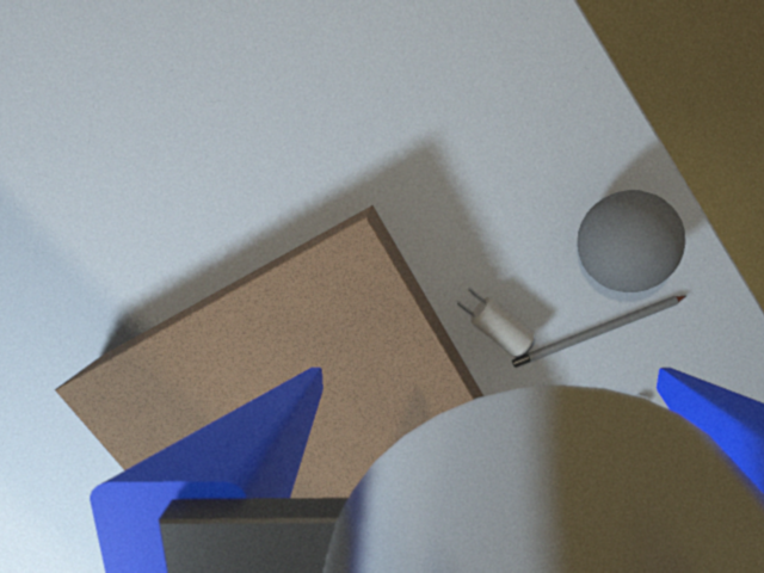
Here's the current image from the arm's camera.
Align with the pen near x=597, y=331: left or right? right
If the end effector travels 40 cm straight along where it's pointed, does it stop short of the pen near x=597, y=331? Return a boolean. false
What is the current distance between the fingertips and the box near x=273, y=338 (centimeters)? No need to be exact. 21 cm
